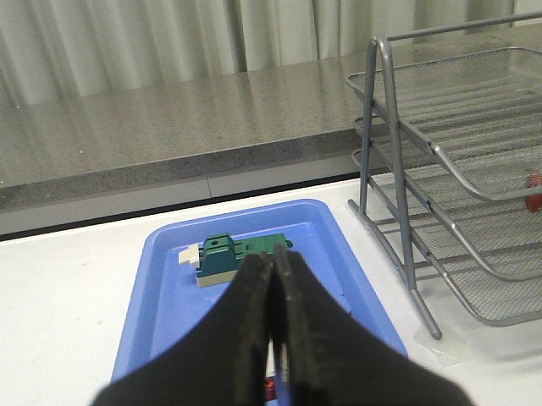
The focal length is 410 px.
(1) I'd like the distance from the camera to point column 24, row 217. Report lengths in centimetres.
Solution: That's 70.0 centimetres.
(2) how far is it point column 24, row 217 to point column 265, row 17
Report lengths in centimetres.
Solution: Roughly 82.7 centimetres in a straight line.
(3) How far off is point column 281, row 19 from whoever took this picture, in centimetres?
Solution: 118.1 centimetres from the camera.
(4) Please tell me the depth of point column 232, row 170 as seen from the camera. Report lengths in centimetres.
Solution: It's roughly 70.9 centimetres from the lens.
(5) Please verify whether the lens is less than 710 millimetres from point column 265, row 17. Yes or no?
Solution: no
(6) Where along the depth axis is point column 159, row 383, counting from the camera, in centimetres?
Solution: Around 6.1 centimetres.
